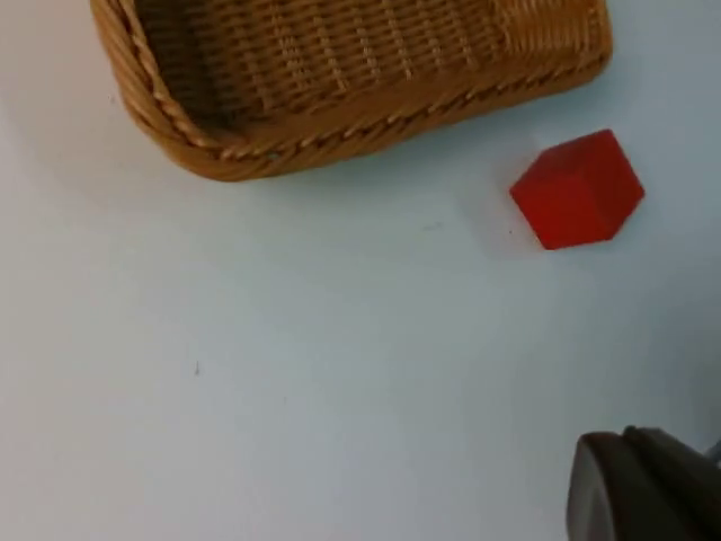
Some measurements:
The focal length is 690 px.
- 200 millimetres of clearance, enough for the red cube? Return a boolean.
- true
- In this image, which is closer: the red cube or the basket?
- the basket
